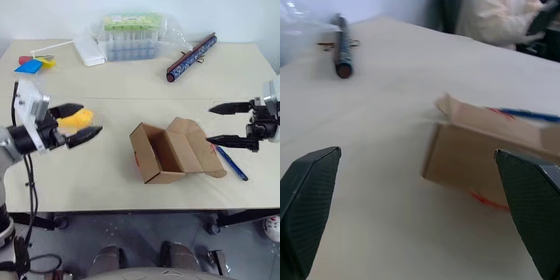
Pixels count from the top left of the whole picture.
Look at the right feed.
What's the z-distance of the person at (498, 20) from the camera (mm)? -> 952
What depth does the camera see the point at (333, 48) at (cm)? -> 54.9
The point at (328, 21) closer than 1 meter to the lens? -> Yes
